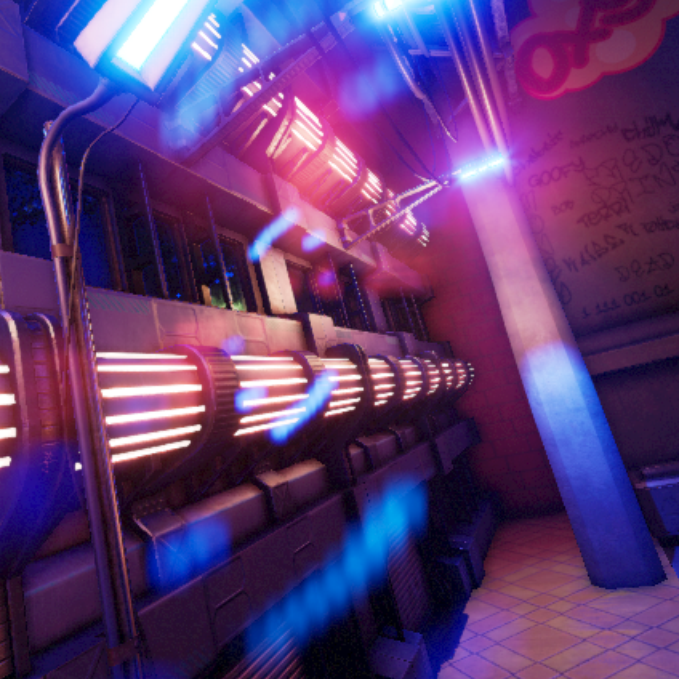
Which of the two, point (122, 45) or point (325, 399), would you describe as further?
point (325, 399)

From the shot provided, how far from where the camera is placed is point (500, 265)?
12460 millimetres

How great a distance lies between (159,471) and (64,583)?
2.96 feet

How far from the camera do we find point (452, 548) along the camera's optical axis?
1134cm

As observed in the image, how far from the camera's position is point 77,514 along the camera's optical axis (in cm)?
373

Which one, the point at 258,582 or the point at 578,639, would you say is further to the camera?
the point at 578,639

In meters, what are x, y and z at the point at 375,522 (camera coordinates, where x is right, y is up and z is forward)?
(0.44, -2.47, 7.26)

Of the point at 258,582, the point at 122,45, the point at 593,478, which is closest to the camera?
the point at 122,45

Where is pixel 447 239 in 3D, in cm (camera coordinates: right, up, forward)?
(343, 334, 1705)

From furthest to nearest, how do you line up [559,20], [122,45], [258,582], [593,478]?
[559,20] > [593,478] > [258,582] > [122,45]

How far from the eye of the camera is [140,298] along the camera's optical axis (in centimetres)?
433

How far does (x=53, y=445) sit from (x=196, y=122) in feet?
19.1

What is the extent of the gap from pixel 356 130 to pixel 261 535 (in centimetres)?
1257

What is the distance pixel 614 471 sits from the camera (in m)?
9.89

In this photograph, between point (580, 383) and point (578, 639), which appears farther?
point (580, 383)

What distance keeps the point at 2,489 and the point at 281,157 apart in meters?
7.60

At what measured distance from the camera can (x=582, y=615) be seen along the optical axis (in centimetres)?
904

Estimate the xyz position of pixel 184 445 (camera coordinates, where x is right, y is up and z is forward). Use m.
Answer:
(-1.20, -0.80, 3.87)

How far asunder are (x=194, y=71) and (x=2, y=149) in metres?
3.12

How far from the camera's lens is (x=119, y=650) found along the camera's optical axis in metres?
2.16

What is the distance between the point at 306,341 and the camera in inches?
285

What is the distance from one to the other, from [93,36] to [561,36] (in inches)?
609

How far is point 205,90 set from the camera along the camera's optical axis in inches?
258
